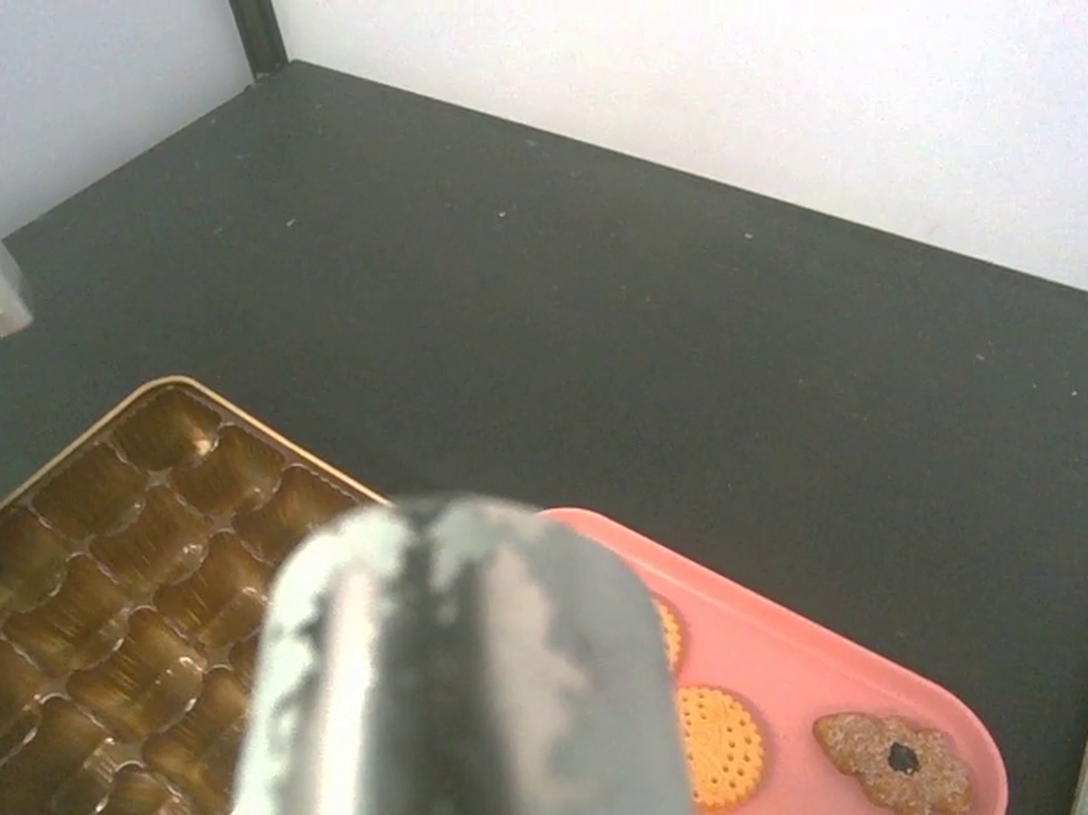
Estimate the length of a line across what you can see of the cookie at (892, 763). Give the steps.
Actual size ≈ 3.5 cm
Endpoints: (864, 794), (925, 729)
Size in pixels = sqrt((925 - 864)^2 + (794 - 729)^2) = 89 px
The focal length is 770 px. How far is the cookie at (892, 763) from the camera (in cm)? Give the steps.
Depth = focal length * actual size / size in pixels = 770 * 3.5 / 89 = 30.3 cm
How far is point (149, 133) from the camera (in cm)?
73.4
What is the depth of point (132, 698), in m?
0.329
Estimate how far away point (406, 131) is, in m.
0.636
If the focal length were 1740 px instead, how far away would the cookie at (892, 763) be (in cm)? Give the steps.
Depth = focal length * actual size / size in pixels = 1740 * 3.5 / 89 = 68.4 cm
